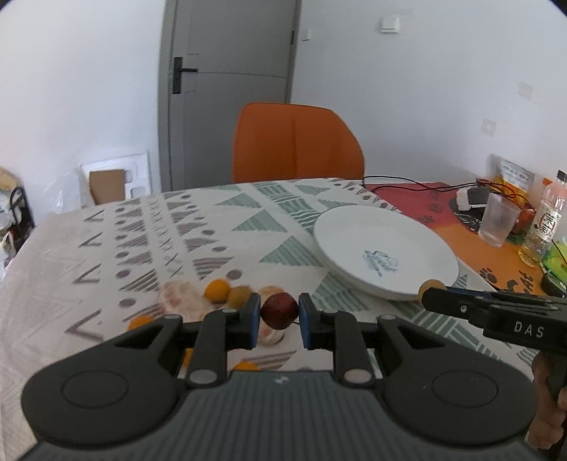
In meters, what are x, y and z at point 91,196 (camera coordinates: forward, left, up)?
(1.270, 1.141, 0.245)

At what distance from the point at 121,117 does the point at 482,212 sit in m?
1.76

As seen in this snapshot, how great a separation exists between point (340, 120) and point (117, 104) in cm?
126.2

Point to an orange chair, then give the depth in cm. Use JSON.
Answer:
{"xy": [296, 142], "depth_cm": 83.3}

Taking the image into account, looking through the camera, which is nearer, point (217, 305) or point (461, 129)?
point (217, 305)

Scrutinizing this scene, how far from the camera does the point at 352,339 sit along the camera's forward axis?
0.08m

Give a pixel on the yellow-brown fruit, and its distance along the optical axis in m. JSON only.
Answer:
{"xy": [427, 285], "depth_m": 0.184}

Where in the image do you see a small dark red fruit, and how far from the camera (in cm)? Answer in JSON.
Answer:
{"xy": [279, 312], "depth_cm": 13.0}

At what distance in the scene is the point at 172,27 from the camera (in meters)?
1.06

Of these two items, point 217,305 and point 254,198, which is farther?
point 254,198

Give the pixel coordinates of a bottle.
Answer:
(542,220)

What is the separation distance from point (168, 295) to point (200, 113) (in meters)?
1.51

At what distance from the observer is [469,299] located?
14.5 cm

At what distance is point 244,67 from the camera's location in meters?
1.40

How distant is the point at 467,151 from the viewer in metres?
0.71

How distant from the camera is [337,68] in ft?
3.90

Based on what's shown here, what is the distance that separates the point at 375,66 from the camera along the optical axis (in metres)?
0.96

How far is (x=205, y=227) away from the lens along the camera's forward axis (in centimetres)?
37.2

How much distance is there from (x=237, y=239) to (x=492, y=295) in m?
0.31

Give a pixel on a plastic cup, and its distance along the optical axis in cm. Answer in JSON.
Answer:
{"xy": [498, 223], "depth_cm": 42.1}

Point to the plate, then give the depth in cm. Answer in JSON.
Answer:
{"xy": [354, 231], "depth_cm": 38.1}

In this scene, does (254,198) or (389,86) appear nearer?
(254,198)

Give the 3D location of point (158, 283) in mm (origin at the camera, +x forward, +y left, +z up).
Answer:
(265, 135, -50)
